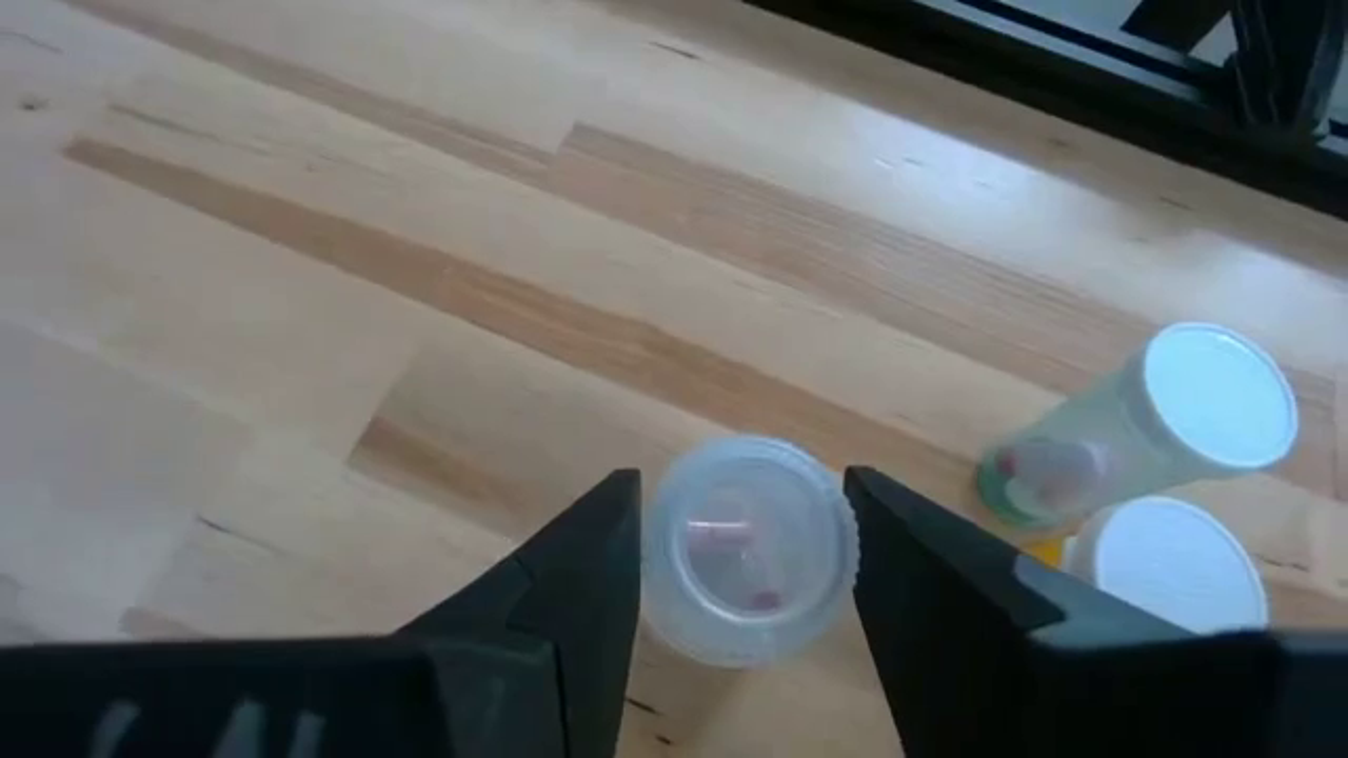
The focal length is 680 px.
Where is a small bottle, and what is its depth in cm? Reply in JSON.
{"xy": [1186, 417], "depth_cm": 10.7}
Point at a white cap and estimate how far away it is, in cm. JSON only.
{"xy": [1153, 550], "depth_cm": 9.8}
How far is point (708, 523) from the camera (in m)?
0.102
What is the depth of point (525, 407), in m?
0.160
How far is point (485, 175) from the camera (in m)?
0.184
